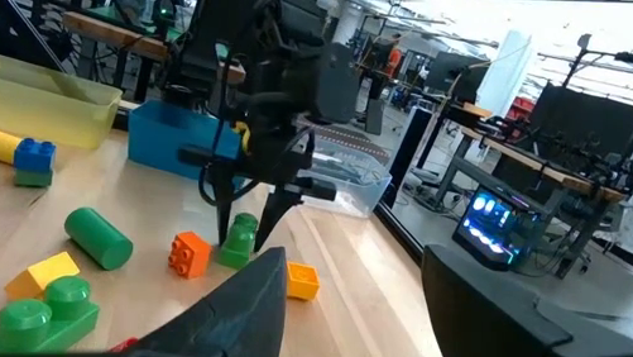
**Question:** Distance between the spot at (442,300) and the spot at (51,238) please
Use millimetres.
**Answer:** 377

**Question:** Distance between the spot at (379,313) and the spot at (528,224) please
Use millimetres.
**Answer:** 3213

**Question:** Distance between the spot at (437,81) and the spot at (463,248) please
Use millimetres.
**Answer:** 2021

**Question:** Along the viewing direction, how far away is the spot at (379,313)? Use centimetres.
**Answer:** 43.6

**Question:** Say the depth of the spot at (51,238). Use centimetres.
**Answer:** 36.0

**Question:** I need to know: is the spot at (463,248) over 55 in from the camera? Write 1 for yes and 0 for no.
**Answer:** 1

